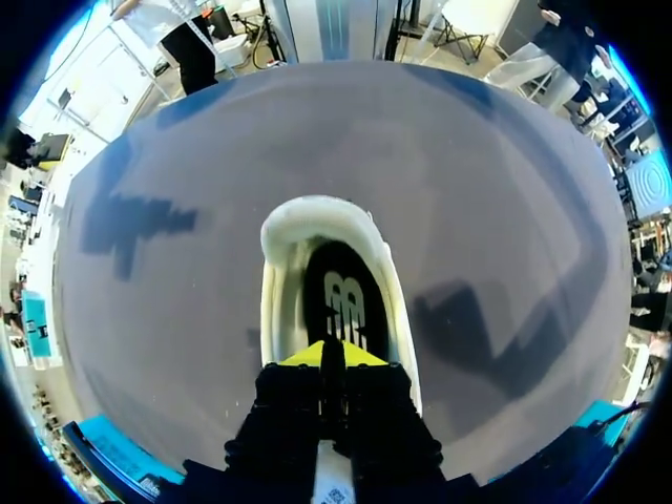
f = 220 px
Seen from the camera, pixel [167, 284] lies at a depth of 196 mm.
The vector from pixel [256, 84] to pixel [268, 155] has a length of 147 mm.
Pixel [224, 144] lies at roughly 216 mm from the camera.
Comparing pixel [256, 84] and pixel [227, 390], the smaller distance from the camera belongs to pixel [227, 390].
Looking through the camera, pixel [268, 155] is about 209 mm away.
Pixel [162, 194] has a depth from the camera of 213 mm.
